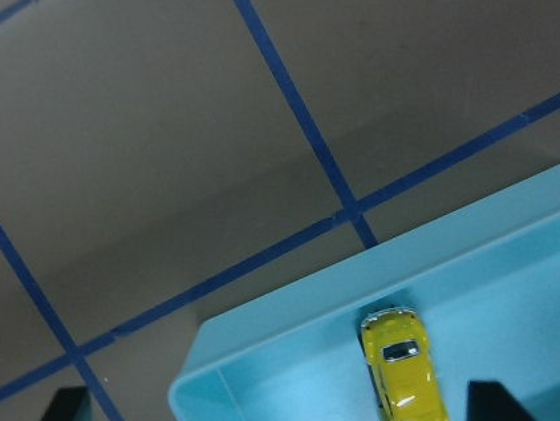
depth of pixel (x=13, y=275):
45.8 cm.
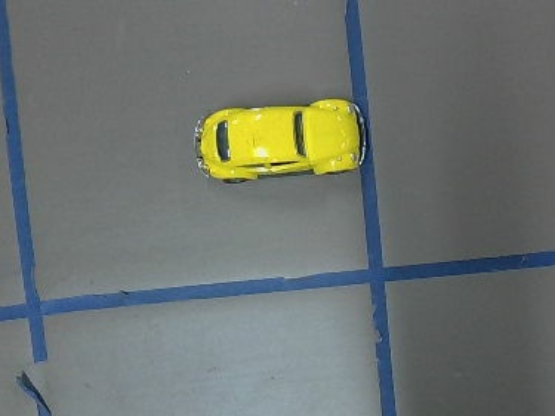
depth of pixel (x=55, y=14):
50.3 cm.
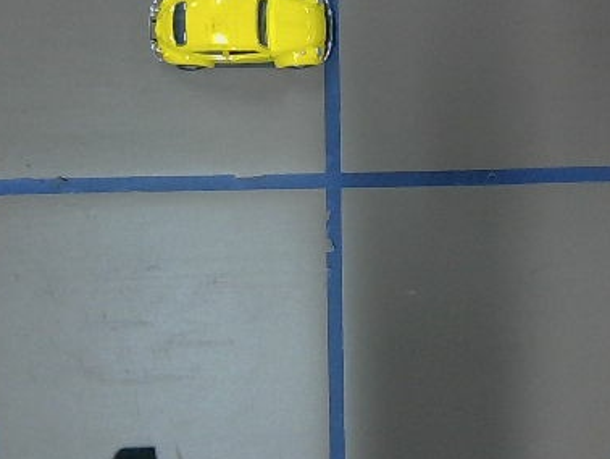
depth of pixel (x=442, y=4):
46.6 cm.
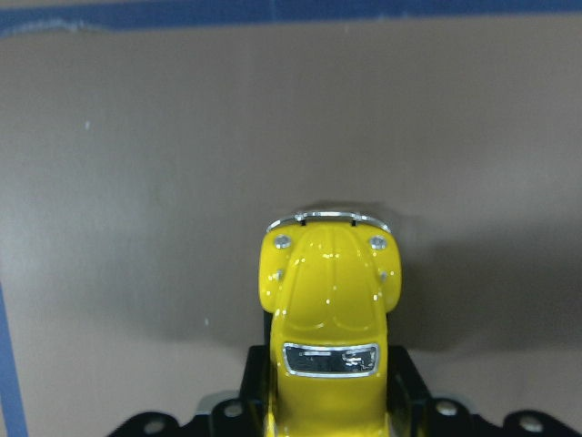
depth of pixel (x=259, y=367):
13.0 cm.
